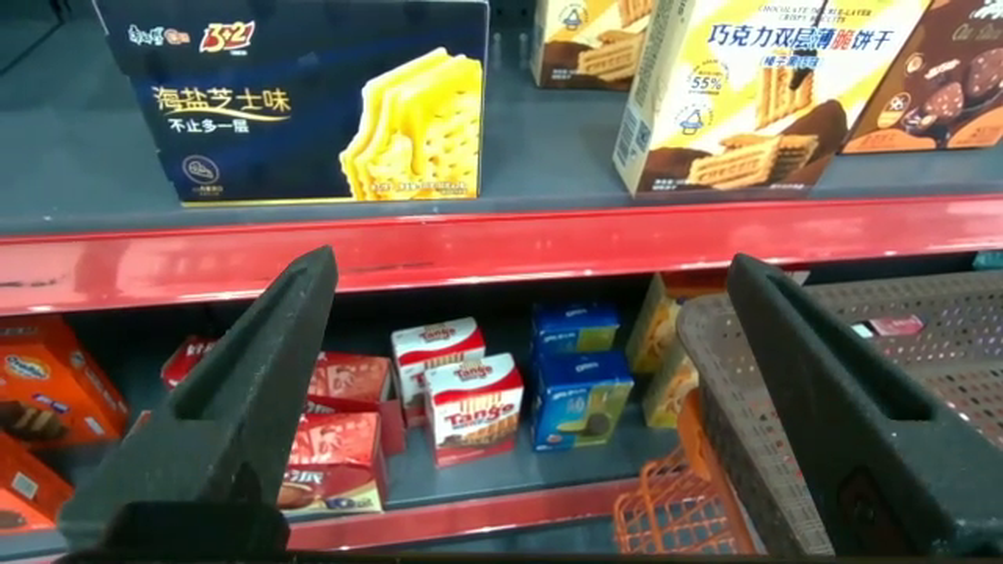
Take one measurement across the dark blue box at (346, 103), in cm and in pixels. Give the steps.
Physical size: about 16.2 cm
Edge pixels: (138, 103), (483, 103)
Size in pixels = 483 - 138 = 345 px
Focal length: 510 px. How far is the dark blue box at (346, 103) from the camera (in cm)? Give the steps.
Depth = focal length * physical size / size in pixels = 510 * 16.2 / 345 = 23.9 cm
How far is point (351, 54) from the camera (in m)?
0.23
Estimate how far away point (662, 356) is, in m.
0.68
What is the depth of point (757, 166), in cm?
29.8
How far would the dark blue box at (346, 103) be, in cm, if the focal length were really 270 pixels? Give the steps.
Depth = focal length * physical size / size in pixels = 270 * 16.2 / 345 = 12.7 cm
